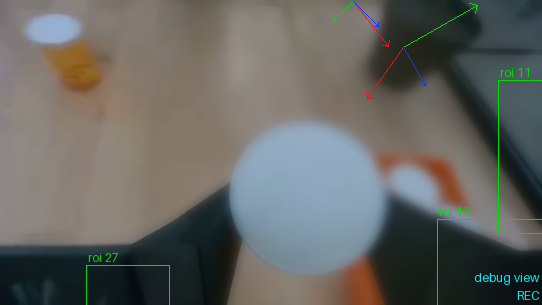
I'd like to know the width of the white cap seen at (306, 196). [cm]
I'd put it at 4.6 cm.

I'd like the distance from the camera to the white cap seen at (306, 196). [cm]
8.0 cm from the camera.

